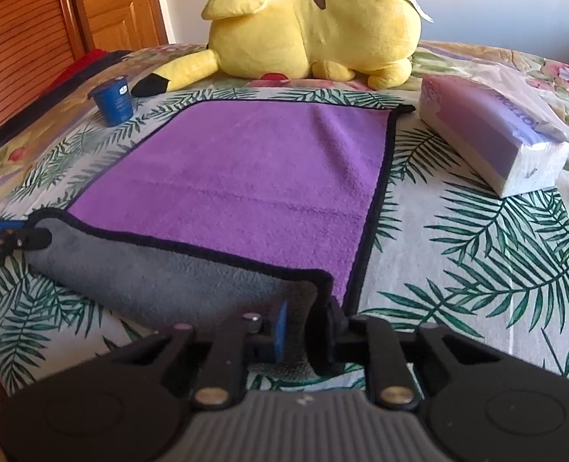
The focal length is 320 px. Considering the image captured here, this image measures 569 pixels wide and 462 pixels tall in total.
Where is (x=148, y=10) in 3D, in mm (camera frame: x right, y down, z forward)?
(-809, -1256, 1359)

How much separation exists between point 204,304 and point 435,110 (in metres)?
0.29

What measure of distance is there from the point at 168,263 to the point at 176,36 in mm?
1952

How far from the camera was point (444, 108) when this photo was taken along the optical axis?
26.8 centimetres

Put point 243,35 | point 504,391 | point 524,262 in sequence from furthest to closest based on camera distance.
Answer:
point 243,35, point 524,262, point 504,391

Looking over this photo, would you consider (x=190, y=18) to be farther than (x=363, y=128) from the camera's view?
Yes

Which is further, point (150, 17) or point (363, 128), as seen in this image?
point (150, 17)

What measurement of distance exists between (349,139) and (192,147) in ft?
0.54

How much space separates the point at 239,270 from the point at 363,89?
40.7 cm

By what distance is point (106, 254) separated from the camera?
0.21 m

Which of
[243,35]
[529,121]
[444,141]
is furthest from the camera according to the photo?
[243,35]

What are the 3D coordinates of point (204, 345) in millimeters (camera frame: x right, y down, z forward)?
(-23, 32, 82)

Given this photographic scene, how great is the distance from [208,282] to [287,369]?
74 millimetres

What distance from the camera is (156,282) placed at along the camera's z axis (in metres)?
0.18

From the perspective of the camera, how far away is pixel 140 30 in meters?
1.38

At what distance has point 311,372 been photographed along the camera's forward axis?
0.13m

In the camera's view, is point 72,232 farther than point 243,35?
No

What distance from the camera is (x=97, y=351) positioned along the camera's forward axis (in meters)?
0.17

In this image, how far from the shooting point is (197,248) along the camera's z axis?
0.688 feet

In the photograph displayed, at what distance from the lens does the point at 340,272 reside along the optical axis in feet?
0.62

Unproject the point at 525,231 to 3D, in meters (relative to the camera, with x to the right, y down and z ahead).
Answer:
(0.186, 0.000, 0.193)

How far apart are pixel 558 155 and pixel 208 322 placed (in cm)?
30.3

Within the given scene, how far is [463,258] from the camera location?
18.5 centimetres
